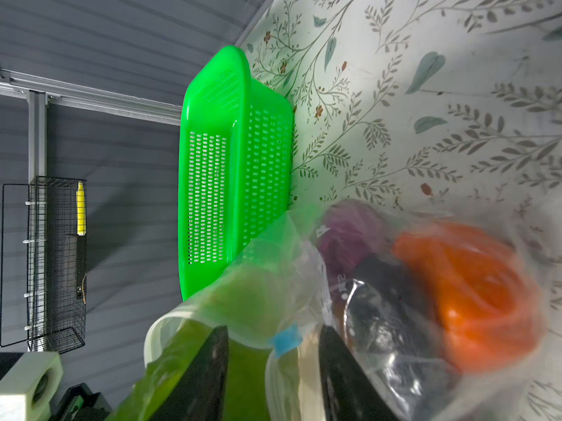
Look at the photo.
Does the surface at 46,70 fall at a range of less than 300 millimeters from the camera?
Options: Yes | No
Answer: No
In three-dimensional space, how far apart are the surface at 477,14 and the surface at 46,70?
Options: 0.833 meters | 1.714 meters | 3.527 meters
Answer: 0.833 meters
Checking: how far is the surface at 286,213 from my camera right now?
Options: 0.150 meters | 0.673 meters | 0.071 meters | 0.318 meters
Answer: 0.318 meters
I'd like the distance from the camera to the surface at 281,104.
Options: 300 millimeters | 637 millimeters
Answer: 300 millimeters
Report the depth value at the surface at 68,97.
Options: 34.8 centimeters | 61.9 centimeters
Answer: 61.9 centimeters
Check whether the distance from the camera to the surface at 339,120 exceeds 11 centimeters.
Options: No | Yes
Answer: Yes
